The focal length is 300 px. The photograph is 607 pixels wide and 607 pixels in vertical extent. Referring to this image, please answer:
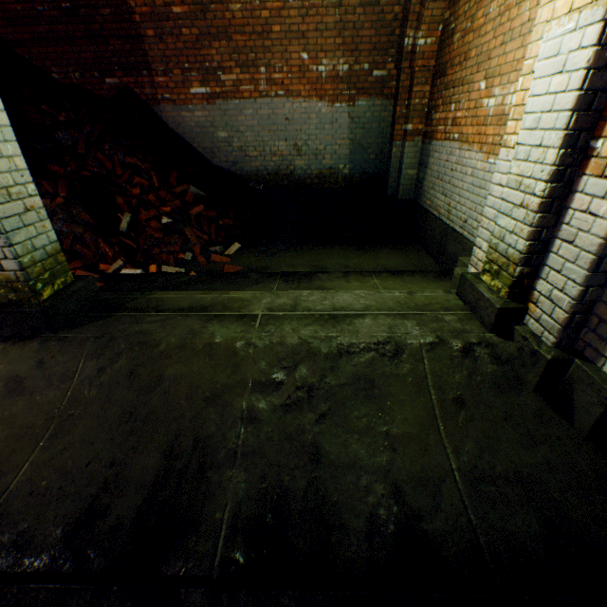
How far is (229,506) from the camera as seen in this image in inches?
63.1

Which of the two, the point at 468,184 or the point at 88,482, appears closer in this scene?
the point at 88,482

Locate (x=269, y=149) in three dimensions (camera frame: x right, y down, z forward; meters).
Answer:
(-0.70, -3.19, 6.28)

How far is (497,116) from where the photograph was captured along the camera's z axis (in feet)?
10.7

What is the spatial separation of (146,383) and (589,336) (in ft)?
9.57

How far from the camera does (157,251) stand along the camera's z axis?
16.6 feet

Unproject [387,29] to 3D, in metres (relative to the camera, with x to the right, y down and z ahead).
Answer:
(1.44, -4.68, 5.20)

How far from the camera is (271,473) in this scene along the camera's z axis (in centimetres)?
173

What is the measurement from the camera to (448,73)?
4441 millimetres

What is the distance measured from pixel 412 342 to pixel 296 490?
126 centimetres

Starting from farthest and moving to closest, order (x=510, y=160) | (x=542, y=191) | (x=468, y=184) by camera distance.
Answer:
1. (x=468, y=184)
2. (x=510, y=160)
3. (x=542, y=191)

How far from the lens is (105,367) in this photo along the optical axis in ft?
7.27

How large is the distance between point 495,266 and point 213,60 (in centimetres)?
605

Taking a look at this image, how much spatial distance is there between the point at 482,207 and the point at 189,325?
11.4 feet

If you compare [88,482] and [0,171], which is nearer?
[88,482]

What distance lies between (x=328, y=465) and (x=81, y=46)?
7812 millimetres

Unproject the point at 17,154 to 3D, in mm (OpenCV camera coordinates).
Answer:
(-2079, -1086, 2207)

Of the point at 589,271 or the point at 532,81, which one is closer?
the point at 589,271

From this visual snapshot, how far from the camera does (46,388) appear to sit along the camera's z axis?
7.05ft

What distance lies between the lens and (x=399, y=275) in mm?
4031

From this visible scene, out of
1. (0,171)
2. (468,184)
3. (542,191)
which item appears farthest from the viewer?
(468,184)

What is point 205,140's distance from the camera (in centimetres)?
623

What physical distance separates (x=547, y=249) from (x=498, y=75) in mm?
2472
